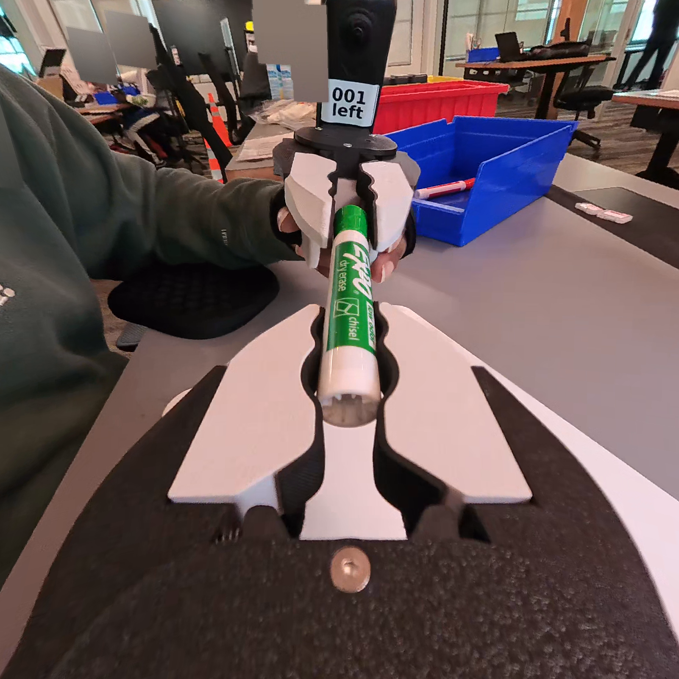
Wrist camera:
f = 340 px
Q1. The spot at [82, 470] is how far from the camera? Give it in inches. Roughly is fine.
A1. 9 inches.

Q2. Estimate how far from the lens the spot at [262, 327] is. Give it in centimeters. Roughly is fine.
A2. The spot at [262, 327] sits about 33 centimeters away.

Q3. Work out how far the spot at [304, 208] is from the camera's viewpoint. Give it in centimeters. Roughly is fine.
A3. 17 centimeters, roughly.

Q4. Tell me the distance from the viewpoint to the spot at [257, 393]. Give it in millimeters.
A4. About 87 millimeters.

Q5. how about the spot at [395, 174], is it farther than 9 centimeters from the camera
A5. yes

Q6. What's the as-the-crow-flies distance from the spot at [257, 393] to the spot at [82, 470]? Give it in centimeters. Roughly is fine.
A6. It's about 22 centimeters.

